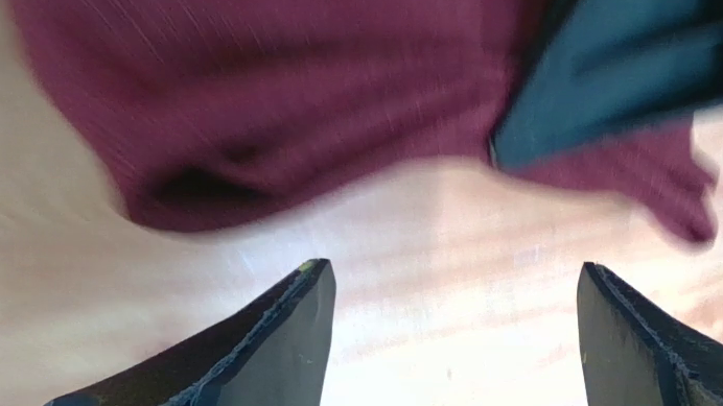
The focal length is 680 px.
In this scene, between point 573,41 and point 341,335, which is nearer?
point 573,41

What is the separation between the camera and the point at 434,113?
0.692ft

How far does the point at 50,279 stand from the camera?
0.178 metres

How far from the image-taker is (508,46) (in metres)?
0.220

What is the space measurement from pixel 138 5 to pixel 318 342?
0.093 m

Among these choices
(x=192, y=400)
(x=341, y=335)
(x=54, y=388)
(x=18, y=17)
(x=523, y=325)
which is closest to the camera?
(x=192, y=400)

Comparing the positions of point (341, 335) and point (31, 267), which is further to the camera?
point (341, 335)

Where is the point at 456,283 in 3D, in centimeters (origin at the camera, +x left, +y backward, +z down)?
(-3.4, -23.8, 2.8)

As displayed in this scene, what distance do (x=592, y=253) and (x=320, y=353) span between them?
16.9 centimetres

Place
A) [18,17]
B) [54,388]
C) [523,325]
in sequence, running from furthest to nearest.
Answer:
[523,325] > [54,388] > [18,17]

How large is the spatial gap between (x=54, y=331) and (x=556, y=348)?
0.181m

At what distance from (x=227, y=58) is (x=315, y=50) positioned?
0.025m

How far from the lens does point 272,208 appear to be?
19.7cm

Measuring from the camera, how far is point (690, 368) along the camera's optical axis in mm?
82

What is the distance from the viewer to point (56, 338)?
0.595ft

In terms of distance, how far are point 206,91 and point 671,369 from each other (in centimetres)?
13.3

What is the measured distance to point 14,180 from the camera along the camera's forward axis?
6.67 inches

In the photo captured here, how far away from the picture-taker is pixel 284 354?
10.8 cm

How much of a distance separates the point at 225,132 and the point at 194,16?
0.030 m

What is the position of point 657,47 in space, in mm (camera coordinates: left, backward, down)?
(-87, -189, -46)

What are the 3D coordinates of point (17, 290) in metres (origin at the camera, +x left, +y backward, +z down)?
(0.081, -0.175, 0.021)

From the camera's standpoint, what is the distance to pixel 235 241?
7.78 inches

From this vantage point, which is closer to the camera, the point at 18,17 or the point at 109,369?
the point at 18,17
